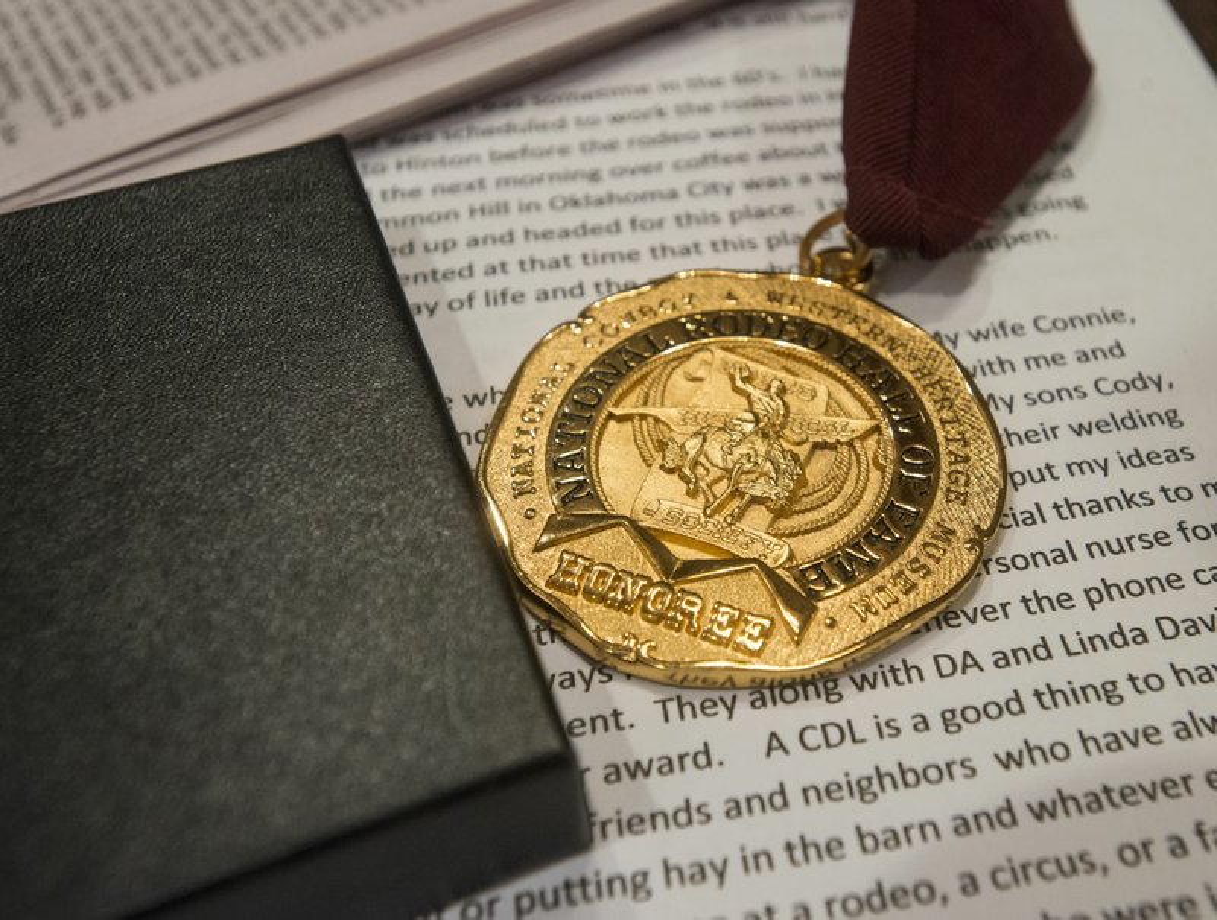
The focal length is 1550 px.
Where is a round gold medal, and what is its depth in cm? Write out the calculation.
Position in the image: (738, 476)
Endpoints: (482, 485), (1003, 472)
Apparent size = √((1003 − 482)² + (485 − 472)²) = 521 px
Actual size ≈ 6.7 cm
Depth = focal length × actual size / apparent size = 1550 × 6.7 / 521 = 19.9 cm
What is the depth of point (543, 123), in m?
0.257
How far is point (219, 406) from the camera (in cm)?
19.2
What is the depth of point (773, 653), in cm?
18.7
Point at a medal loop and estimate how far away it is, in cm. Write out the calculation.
Position in the image: (837, 257)
Endpoints: (808, 230), (869, 283)
Apparent size = √((869 − 808)² + (283 − 230)²) = 81 px
Actual size ≈ 1.2 cm
Depth = focal length × actual size / apparent size = 1550 × 1.2 / 81 = 23.0 cm
